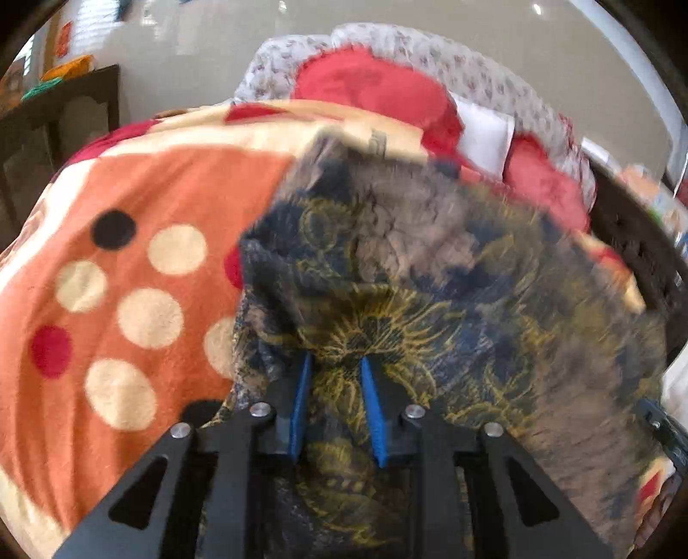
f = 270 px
the garment near (430, 310) depth from viewpoint: 115 mm
the bed near (129, 267) ↔ the garment near (430, 310) distance: 157 mm
the bed near (129, 267) range from camera: 112 mm
distance camera to the point at (458, 270): 128 mm
depth of the point at (317, 311): 103 mm
farther of the point at (197, 196) and the point at (511, 120): the point at (511, 120)
